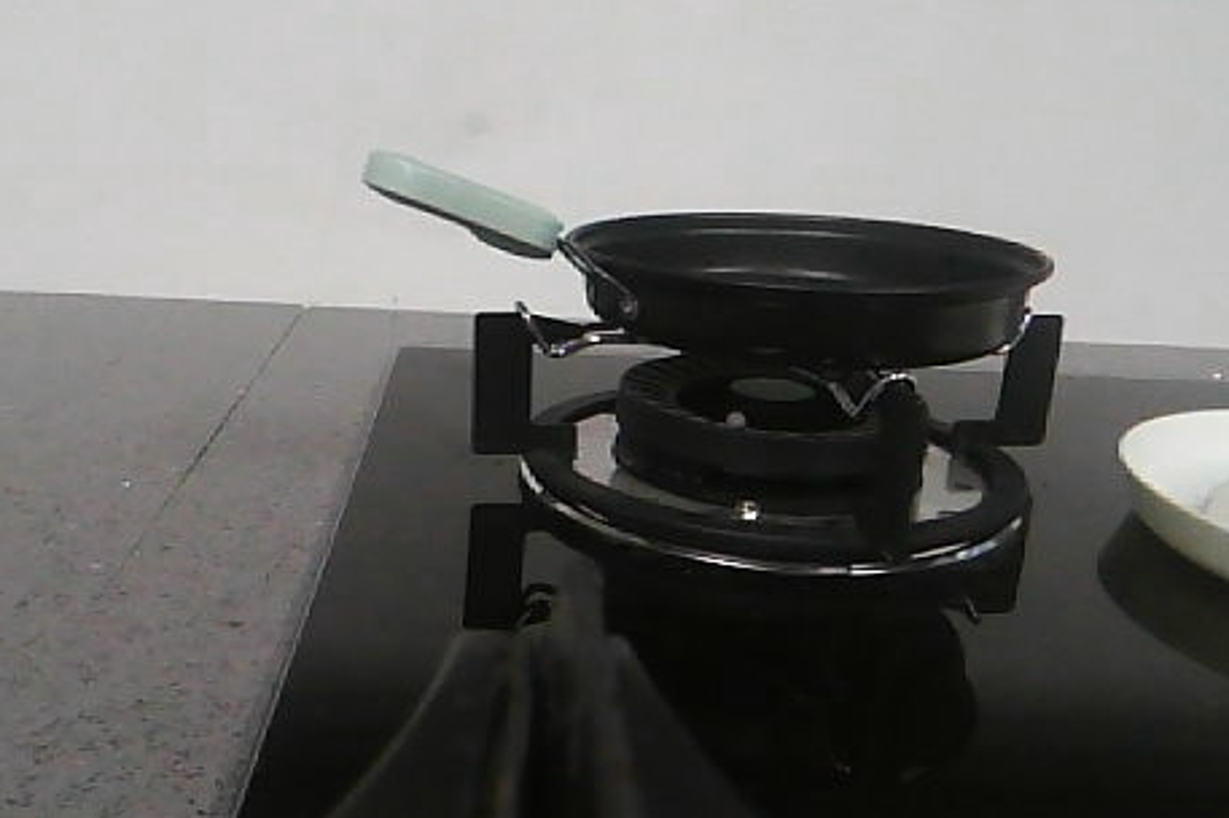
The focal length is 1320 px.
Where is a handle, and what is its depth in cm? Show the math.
Pixel: (512, 224)
Endpoints: (365, 166), (555, 241)
Size in pixels = √((555 - 365)² + (241 - 166)²) = 204 px
Actual size ≈ 5.8 cm
Depth = focal length · actual size / size in pixels = 1320 · 5.8 / 204 = 37.5 cm
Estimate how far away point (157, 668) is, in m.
0.335
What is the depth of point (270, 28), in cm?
67.7
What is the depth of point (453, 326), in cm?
69.3
